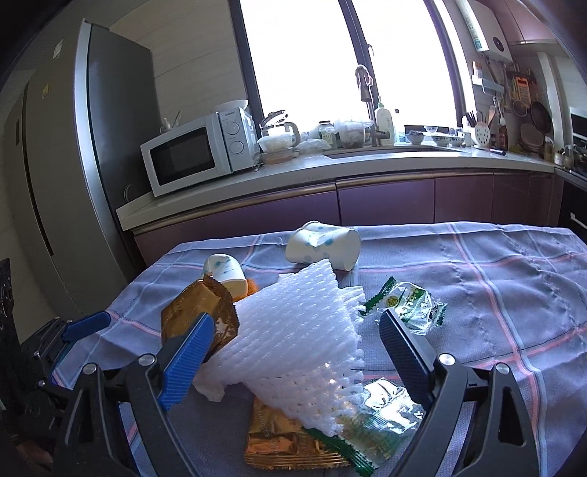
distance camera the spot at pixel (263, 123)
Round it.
98 centimeters
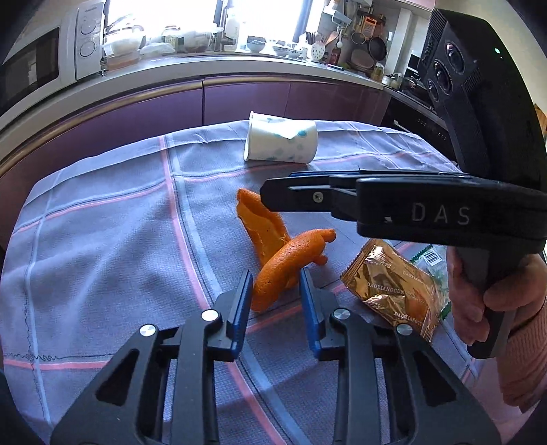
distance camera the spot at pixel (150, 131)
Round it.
42 centimeters
